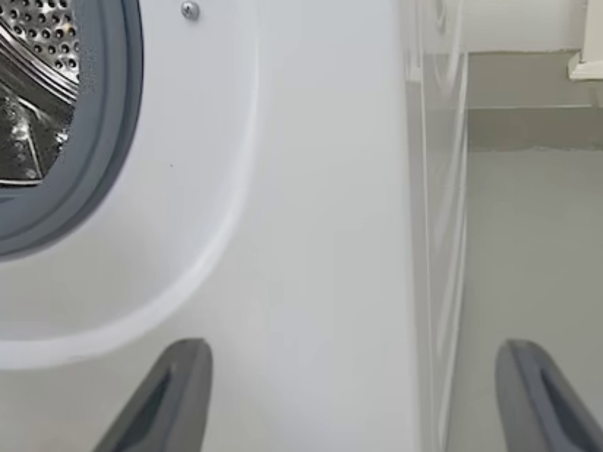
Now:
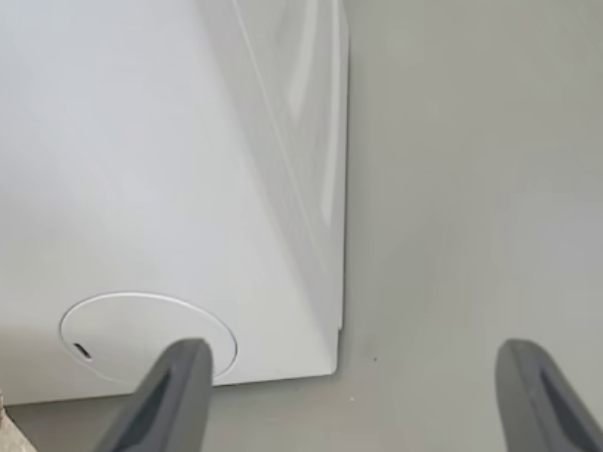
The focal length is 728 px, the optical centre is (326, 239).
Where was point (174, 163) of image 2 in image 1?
[356, 390]
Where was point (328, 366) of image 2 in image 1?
out of view
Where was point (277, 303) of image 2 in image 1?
out of view
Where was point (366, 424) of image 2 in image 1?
out of view
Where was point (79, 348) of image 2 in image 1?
out of view
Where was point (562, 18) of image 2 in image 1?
out of view
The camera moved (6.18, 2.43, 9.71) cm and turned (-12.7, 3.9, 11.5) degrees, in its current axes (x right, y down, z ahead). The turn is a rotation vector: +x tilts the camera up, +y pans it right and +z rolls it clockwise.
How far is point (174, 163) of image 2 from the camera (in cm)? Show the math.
In image 1: (356, 390)
Lens distortion: small
With the camera's turn undone = (356, 390) rotated by (12.7, -3.9, -11.5) degrees = (319, 224)
Disparity in x = 319 − 174 = 145 px
Pixels from centre = 319 − 326 = -7 px
Depth = (focal length × move right − pixels from centre × move ahead) / disparity = (728 × 6.18 − (-7) × 9.71) / 145 = (4499.04 − (-67.97)) / 145 = 4567.01 / 145 = 31.5 cm
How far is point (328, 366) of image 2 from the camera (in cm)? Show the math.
In image 1: out of view, so can't triangulate
Depth ≈ 44.0 cm
